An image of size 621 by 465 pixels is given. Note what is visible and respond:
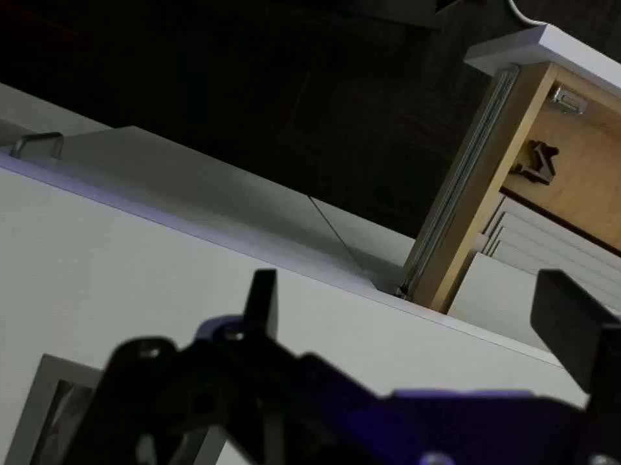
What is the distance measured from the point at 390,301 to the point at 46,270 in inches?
11.22

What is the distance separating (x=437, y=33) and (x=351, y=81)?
26.7 cm

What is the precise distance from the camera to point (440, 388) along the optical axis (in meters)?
0.446

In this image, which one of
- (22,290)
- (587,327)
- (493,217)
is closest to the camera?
(587,327)

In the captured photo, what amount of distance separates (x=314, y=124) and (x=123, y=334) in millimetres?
976

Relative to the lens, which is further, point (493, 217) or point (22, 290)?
point (493, 217)

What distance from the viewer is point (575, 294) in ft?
0.449

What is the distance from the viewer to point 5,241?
0.350 m

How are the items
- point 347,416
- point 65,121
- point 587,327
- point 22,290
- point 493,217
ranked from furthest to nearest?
point 65,121, point 493,217, point 22,290, point 587,327, point 347,416

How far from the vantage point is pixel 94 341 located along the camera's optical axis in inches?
14.89

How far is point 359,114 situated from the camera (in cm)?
128.2

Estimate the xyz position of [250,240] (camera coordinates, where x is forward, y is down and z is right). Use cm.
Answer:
(45.7, 0.8, -5.8)

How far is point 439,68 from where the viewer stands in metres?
1.290

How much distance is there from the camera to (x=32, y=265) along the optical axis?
0.357 metres

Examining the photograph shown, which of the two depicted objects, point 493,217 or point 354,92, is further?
point 354,92

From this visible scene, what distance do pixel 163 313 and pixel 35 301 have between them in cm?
9.4

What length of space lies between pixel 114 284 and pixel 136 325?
3.8 centimetres

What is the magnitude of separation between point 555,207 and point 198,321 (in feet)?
1.445

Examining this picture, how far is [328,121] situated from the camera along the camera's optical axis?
127.3cm

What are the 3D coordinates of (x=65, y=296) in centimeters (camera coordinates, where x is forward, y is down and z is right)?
(36.6, 5.0, -18.8)

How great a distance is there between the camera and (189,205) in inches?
21.00

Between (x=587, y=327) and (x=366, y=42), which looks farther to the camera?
(x=366, y=42)

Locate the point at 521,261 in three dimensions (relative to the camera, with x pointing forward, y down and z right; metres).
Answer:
(0.526, 0.033, 0.235)
